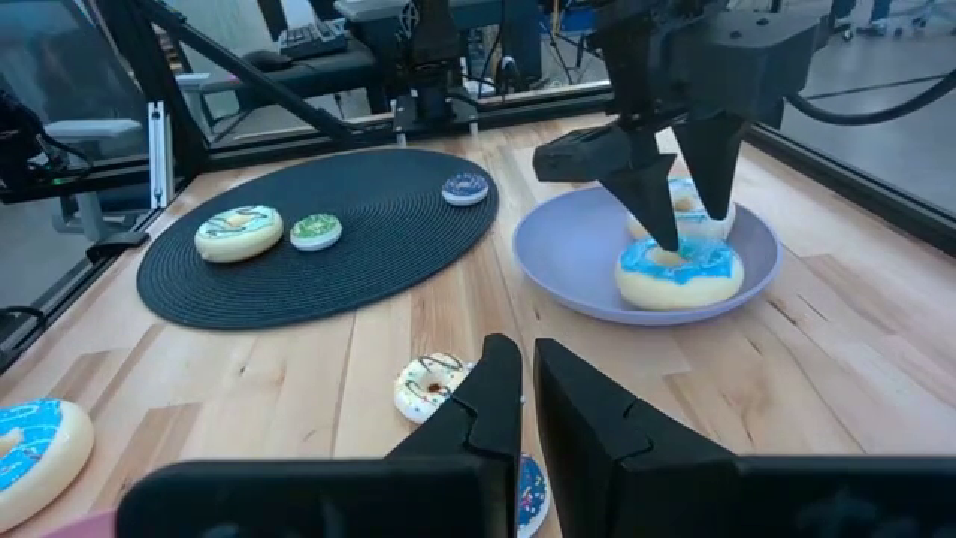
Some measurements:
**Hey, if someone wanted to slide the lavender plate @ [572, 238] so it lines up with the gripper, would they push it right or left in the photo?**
Left.

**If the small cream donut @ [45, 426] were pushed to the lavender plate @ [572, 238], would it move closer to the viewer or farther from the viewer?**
Farther.

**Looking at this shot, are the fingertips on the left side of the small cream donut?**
No.

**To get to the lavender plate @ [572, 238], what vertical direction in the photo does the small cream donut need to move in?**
Up.

